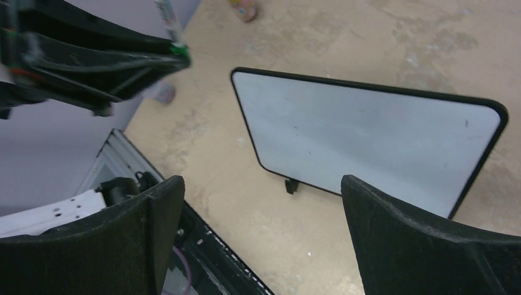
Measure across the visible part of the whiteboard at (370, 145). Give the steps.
Real span ≈ 29.5 cm
Edge pixels: (247, 128), (484, 161)
Span in the image = √((484 − 247)² + (161 − 128)²) = 239 px
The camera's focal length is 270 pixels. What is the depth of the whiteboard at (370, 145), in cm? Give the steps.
Depth = focal length × real span ÷ span in the image = 270 × 29.5 ÷ 239 = 33.3 cm
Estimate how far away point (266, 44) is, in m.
0.569
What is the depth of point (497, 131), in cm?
22.8
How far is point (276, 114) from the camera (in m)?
0.364
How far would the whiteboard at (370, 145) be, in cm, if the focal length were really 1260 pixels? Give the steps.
Depth = focal length × real span ÷ span in the image = 1260 × 29.5 ÷ 239 = 155.5 cm
